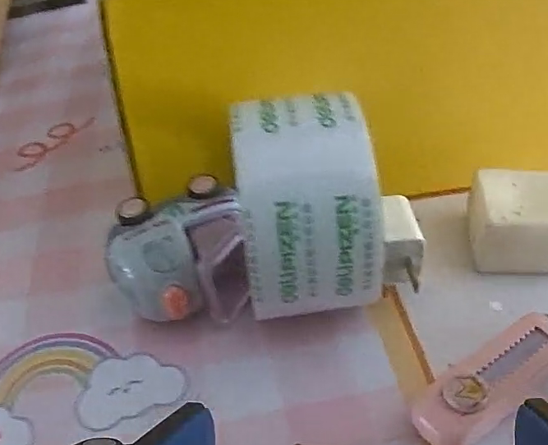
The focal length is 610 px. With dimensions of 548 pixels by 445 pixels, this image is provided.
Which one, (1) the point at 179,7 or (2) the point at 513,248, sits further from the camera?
(2) the point at 513,248

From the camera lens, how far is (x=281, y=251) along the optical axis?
193 millimetres

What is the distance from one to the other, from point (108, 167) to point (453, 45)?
0.19 meters

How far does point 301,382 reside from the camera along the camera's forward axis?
0.717ft

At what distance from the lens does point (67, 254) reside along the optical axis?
280 millimetres

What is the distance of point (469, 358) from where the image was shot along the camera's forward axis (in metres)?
0.20

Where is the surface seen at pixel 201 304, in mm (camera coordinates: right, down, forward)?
(-28, 31, 230)

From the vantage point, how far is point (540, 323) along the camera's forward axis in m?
0.21

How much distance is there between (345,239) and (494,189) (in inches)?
3.64

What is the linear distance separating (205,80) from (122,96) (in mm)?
34

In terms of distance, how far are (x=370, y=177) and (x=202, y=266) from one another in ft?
0.23

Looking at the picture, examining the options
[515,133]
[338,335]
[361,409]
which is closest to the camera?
[361,409]

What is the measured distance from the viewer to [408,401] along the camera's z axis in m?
0.21

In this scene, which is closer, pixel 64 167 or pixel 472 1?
pixel 472 1

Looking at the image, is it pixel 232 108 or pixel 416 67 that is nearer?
pixel 232 108

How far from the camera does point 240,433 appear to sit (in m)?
0.20

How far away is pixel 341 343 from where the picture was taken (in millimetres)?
231

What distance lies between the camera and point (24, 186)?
325 mm

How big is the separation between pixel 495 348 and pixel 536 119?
4.97 inches

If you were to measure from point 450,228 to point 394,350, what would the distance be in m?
0.08

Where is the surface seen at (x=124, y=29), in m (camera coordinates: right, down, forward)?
(-0.056, -0.071, 0.215)

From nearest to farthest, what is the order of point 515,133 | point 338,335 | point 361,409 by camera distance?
1. point 361,409
2. point 338,335
3. point 515,133

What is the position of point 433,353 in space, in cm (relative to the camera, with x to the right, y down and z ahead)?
(6.0, 5.0, 22.4)
